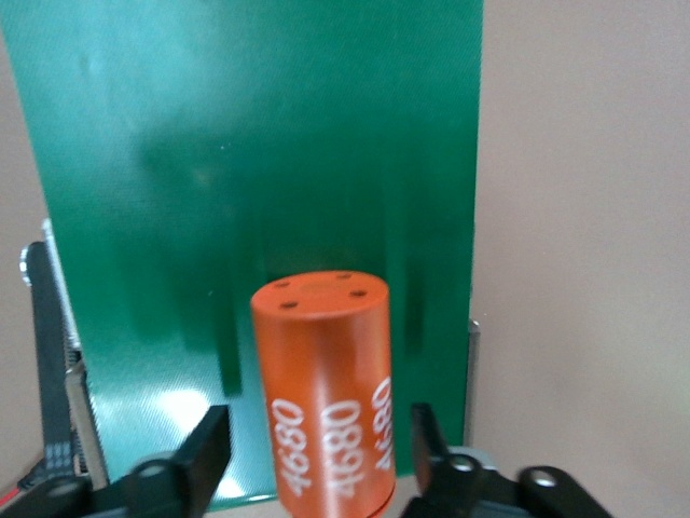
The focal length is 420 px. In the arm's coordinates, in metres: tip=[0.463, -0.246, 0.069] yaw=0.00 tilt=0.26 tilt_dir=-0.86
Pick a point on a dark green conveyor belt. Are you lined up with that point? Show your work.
Dark green conveyor belt: pixel (271, 162)
Going straight down, the gripper lands at: (322, 421)
Offset right in the picture ≈ -0.013 m
Offset up in the picture ≈ 0.099 m
Picture right, in the arm's axes = (cos(yaw), sin(yaw)) = (cos(0.00), sin(0.00)) = (1.000, 0.000)
Picture up, in the arm's axes = (-sin(yaw), cos(yaw)) = (0.000, 1.000)
Move = offset right × picture right + offset up × picture up = -0.013 × (1.000, 0.000) + 0.099 × (0.000, 1.000) = (-0.013, 0.099) m
Target = tip + move = (0.463, -0.246) + (-0.013, 0.099) = (0.450, -0.147) m
Distance to move = √((-0.013)² + 0.099²) = 0.100 m
Lined up (within 0.02 m)? 0.100 ≥ 0.02, so no
